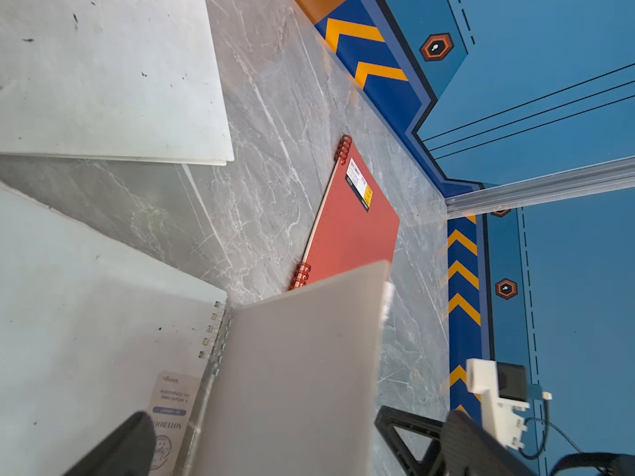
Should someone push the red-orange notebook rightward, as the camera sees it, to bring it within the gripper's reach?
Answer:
no
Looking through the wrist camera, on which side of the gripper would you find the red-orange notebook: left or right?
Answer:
right
